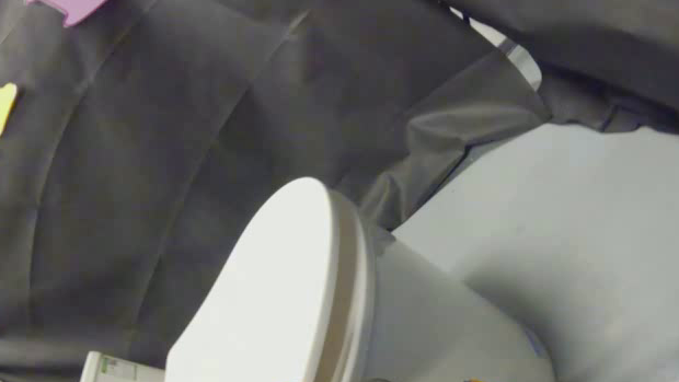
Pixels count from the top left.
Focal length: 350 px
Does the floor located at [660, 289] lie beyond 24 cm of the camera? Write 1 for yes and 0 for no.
1
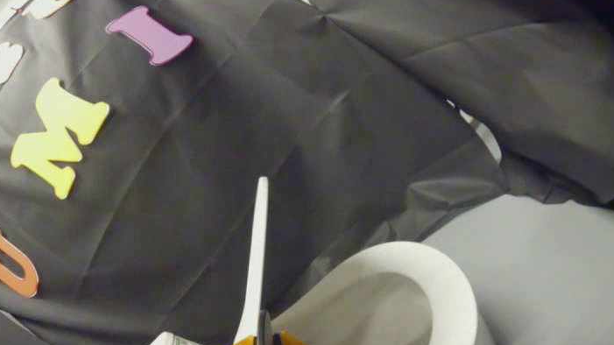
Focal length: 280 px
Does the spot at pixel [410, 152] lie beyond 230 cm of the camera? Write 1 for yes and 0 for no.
0
